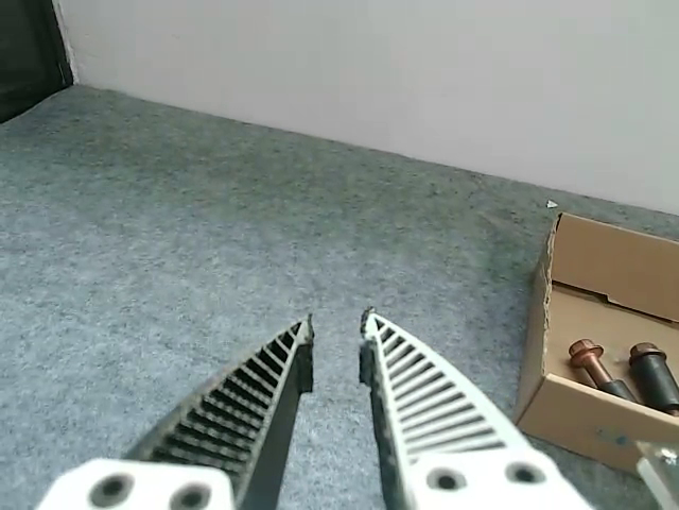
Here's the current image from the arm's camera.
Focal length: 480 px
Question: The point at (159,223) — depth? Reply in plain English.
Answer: Close to 38.8 cm.

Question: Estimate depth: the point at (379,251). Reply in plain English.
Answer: About 37.9 cm from the camera.

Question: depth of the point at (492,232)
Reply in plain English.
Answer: The camera is 40.7 cm from the point at (492,232).

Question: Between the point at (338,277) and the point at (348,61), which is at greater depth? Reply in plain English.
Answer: The point at (348,61) is further.

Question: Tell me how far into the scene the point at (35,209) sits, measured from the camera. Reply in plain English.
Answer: It's about 39.1 cm away.

